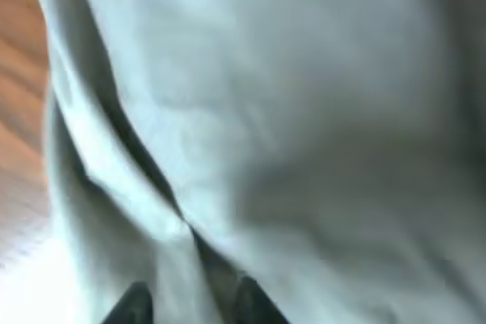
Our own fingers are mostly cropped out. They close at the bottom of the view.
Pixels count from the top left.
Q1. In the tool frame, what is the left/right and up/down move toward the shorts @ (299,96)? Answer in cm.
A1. Right 4.1 cm, up 2.5 cm.

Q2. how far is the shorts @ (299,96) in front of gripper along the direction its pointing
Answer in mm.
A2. 86 mm.

